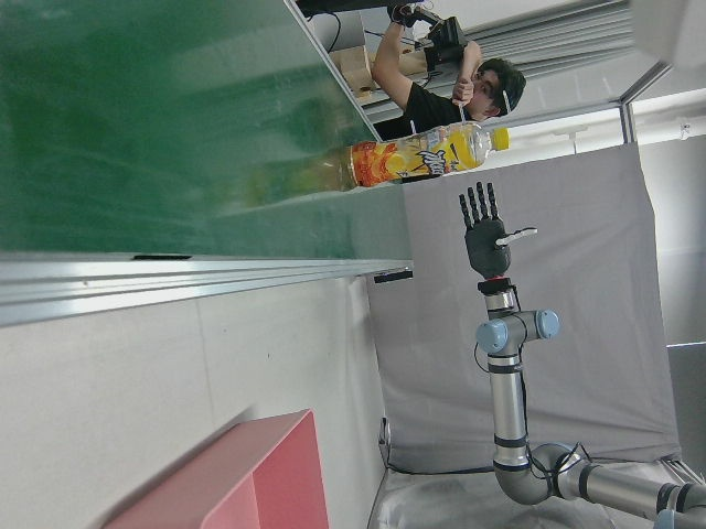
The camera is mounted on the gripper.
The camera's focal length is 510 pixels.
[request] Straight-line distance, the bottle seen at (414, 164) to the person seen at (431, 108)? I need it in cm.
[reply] 139 centimeters.
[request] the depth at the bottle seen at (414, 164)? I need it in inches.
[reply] 29 inches.
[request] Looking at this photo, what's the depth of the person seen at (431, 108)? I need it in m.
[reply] 2.02 meters.
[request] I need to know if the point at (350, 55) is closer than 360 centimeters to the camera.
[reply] Yes.
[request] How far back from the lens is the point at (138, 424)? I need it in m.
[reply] 0.50 meters.
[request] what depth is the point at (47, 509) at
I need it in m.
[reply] 0.38 meters.
